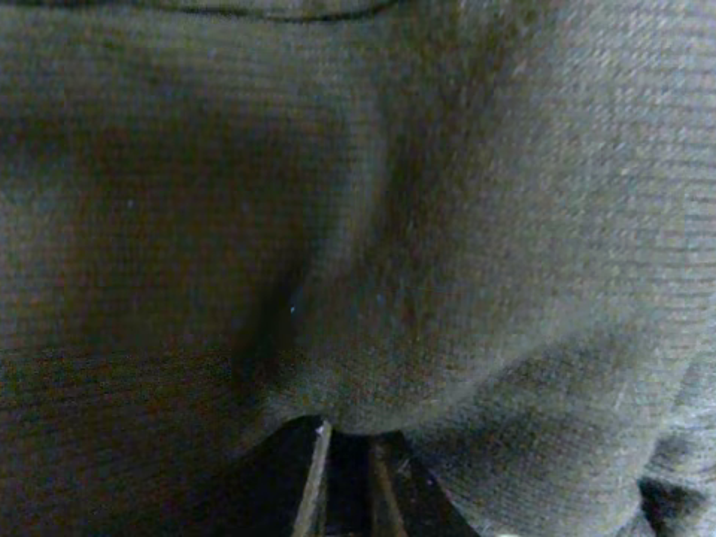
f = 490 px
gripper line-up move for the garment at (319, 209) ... 0 centimetres left and 5 centimetres up
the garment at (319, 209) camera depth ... 8 centimetres
